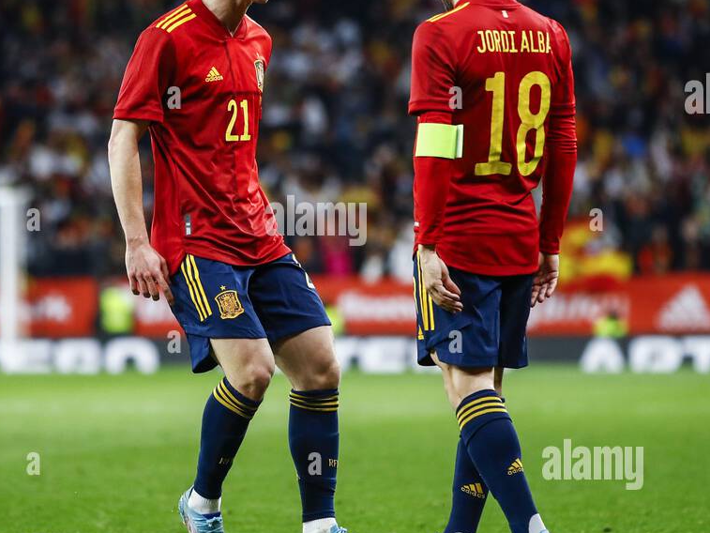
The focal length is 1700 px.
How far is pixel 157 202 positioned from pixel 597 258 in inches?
624

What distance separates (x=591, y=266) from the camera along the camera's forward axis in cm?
2135

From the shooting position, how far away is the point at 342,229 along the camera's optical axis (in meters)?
22.5

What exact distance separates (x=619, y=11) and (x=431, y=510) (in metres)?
18.3

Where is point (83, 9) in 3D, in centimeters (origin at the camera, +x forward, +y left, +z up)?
(2697, 431, 408)

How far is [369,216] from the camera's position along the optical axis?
23057 mm

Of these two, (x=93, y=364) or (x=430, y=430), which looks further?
(x=93, y=364)

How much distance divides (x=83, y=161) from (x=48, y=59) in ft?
7.42

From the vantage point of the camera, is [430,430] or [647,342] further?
[647,342]

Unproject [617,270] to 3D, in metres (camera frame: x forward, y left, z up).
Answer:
(21.30, -3.27, -0.05)

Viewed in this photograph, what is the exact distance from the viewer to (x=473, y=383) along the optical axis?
582 cm

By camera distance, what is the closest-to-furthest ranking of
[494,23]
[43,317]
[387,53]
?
[494,23] < [43,317] < [387,53]

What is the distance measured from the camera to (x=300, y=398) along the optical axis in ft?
20.4

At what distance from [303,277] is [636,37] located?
19.6 m

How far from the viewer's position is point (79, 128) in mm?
25612

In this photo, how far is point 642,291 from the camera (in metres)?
20.8

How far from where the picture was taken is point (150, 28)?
20.0ft

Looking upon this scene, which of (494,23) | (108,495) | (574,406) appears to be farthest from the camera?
(574,406)

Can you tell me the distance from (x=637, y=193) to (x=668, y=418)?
30.8ft

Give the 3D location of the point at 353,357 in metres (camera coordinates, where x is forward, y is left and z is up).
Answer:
(20.87, 0.02, -1.11)

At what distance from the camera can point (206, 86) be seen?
6.10 metres

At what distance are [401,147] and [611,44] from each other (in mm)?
3699
